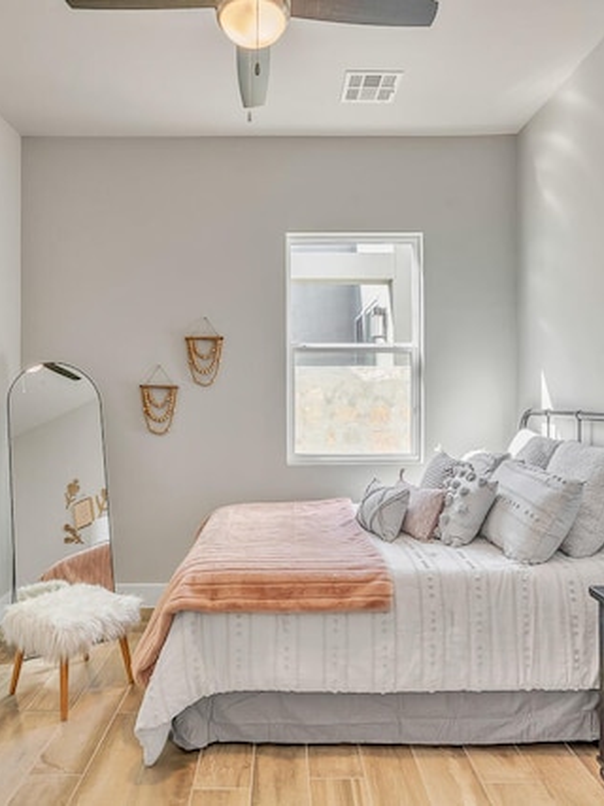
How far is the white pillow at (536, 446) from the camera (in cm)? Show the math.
Opposite edges: (511, 440), (552, 456)
True span ≈ 21.4 cm
Apparent span = sqrt((552 - 511)^2 + (456 - 440)^2) = 44 px
Focal length ≈ 650 px
Distance = focal length * true span / apparent span = 650 * 21.4 / 44 = 316.1 cm
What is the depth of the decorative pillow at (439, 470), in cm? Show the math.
Opposite edges: (446, 452), (425, 488)
True span ≈ 21.1 cm
Apparent span = sqrt((446 - 425)^2 + (488 - 452)^2) = 42 px
Distance = focal length * true span / apparent span = 650 * 21.1 / 42 = 326.5 cm
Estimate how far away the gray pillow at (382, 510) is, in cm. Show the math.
Opposite edges: (401, 483), (383, 540)
True span ≈ 27.4 cm
Apparent span = sqrt((401 - 383)^2 + (540 - 483)^2) = 60 px
Distance = focal length * true span / apparent span = 650 * 27.4 / 60 = 296.8 cm
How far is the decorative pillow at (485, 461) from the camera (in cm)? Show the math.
Opposite edges: (461, 461), (509, 454)
True span ≈ 24.0 cm
Apparent span = sqrt((509 - 461)^2 + (461 - 454)^2) = 49 px
Distance = focal length * true span / apparent span = 650 * 24.0 / 49 = 318.4 cm
